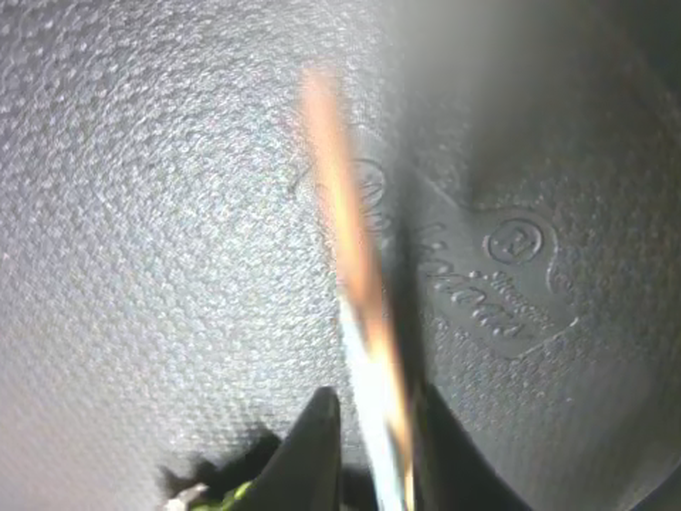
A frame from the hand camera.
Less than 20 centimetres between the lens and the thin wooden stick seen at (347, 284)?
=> yes
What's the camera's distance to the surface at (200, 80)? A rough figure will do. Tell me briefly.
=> The surface at (200, 80) is at a depth of 10 centimetres.
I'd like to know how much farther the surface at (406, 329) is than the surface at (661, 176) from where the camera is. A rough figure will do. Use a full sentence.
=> Compared with the surface at (661, 176), the surface at (406, 329) is farther from the lens by 3 centimetres.
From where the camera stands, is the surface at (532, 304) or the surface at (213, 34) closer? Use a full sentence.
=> From the camera's viewpoint, the closer of the surface at (532, 304) and the surface at (213, 34) is the surface at (213, 34).
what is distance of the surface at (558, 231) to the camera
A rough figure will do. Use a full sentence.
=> The estimated depth of the surface at (558, 231) from the camera is 11 centimetres.
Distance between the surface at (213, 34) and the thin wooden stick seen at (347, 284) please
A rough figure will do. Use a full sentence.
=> The Euclidean distance from the surface at (213, 34) to the thin wooden stick seen at (347, 284) measures 7 centimetres.
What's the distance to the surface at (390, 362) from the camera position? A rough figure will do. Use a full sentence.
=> The image puts the surface at (390, 362) at a depth of 14 centimetres.
